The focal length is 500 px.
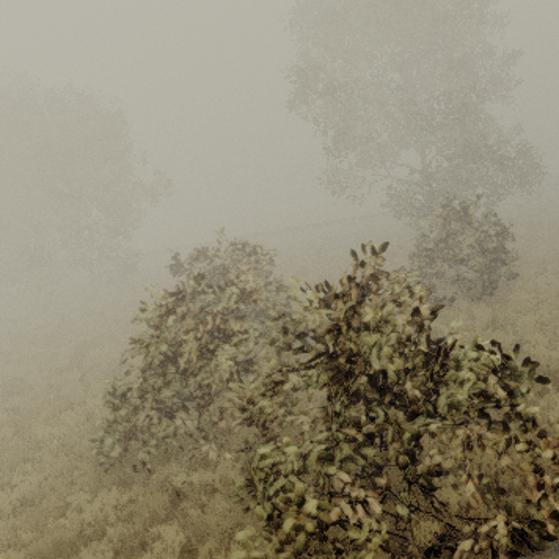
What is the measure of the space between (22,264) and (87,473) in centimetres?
2544

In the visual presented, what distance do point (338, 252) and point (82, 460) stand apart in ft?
72.6

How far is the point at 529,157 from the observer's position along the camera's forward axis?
2433 cm

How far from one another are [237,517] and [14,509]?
462 cm

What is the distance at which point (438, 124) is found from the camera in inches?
894

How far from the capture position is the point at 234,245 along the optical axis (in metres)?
14.3

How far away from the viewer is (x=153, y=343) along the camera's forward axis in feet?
27.8

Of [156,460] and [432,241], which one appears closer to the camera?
[156,460]

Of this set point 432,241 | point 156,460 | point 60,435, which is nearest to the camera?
point 156,460

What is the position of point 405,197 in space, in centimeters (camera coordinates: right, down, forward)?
(667, -436, 2530)

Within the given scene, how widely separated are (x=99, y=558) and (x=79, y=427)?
5.21 meters

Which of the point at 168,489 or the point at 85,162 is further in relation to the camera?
the point at 85,162

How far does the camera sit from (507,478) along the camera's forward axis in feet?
22.9

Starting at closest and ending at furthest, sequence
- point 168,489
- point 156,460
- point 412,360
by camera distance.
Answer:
point 412,360 < point 168,489 < point 156,460

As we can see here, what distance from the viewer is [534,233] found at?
2401 cm

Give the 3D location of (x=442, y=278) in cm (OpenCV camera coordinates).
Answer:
(593, -7, 1765)

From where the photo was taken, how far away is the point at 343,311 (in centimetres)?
545

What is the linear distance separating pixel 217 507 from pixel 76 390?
7.84 metres

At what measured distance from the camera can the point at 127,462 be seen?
9.82 meters

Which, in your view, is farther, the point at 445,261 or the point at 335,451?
the point at 445,261

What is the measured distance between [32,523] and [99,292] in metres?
23.0

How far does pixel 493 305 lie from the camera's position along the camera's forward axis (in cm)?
1380
